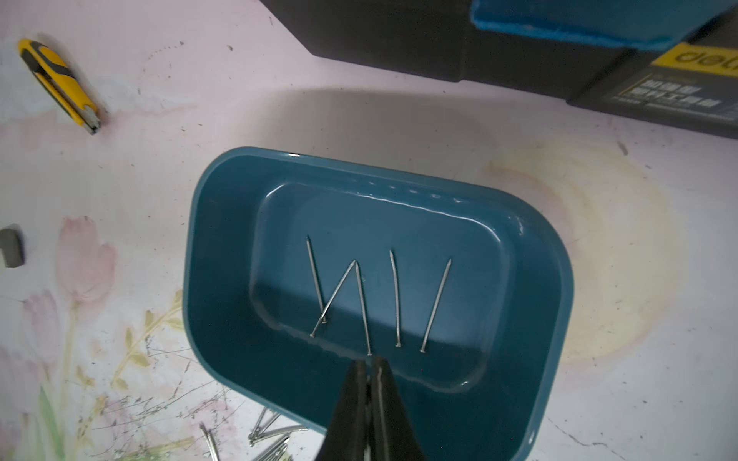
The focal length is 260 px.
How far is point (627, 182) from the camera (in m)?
0.17
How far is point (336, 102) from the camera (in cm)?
22.3
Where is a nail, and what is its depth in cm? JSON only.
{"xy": [449, 258], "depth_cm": 20.2}
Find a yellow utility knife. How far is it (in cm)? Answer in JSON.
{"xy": [67, 100], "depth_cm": 29.8}
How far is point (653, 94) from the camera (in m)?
0.13
